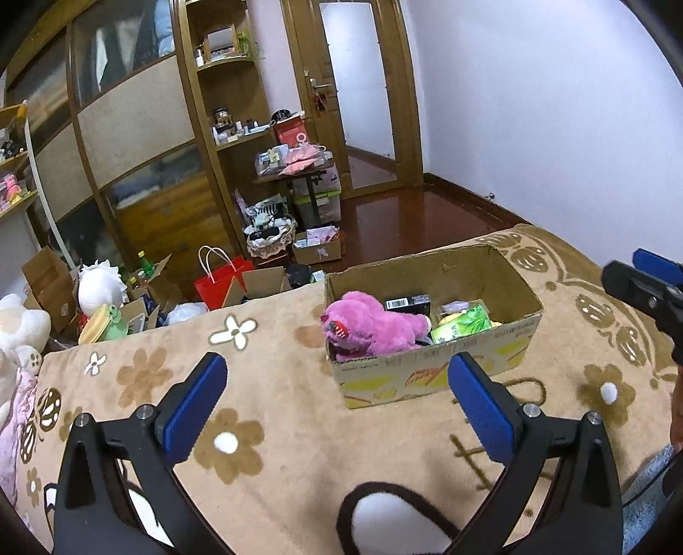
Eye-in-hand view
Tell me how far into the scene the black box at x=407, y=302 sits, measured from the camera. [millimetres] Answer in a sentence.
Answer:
The black box at x=407, y=302 sits about 356 millimeters away.
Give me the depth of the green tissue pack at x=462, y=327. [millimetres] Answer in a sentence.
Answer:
It's 274 millimeters away.
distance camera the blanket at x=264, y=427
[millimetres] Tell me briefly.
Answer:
Approximately 289 millimeters.
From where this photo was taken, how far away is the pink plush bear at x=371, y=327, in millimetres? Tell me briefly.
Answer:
About 243 millimeters.
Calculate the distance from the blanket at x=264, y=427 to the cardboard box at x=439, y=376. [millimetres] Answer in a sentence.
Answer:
The distance is about 223 millimeters.
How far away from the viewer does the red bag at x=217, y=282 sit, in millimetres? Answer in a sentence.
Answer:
I'd estimate 861 millimeters.
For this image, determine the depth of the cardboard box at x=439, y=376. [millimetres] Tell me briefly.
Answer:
Estimated at 262 millimeters.
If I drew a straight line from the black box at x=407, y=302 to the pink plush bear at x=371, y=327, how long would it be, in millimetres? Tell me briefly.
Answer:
About 131 millimeters, straight-line.
